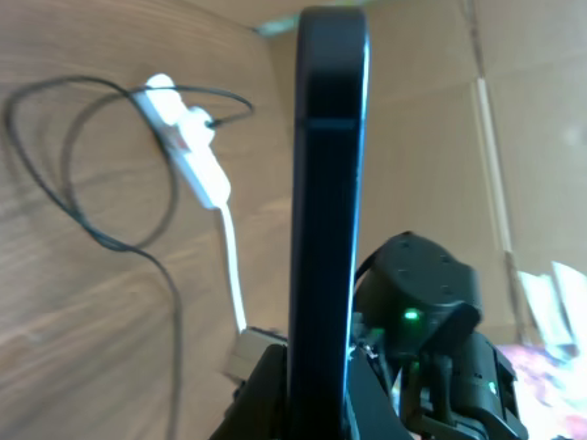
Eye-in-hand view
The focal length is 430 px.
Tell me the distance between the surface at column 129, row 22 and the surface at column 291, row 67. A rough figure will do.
Approx. 19 inches.
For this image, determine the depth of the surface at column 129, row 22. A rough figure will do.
Approx. 23 inches.
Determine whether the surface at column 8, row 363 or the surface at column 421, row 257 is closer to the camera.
The surface at column 421, row 257.
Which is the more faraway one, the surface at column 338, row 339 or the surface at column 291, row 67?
The surface at column 291, row 67.
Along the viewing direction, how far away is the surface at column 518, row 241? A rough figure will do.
Approx. 36 inches.
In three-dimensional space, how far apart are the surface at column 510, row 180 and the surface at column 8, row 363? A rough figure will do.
Approx. 36 inches.
